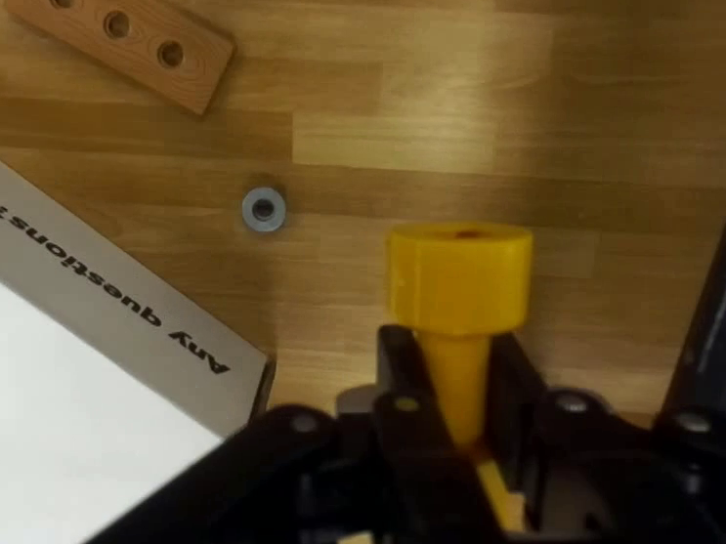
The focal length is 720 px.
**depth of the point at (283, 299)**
It's roughly 0.404 m from the lens.

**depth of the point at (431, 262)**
It's roughly 0.153 m from the lens.

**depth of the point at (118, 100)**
It's roughly 0.376 m from the lens.

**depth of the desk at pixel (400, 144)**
It's roughly 0.383 m from the lens.

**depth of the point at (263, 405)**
It's roughly 0.356 m from the lens.

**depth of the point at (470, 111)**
It's roughly 0.380 m from the lens.

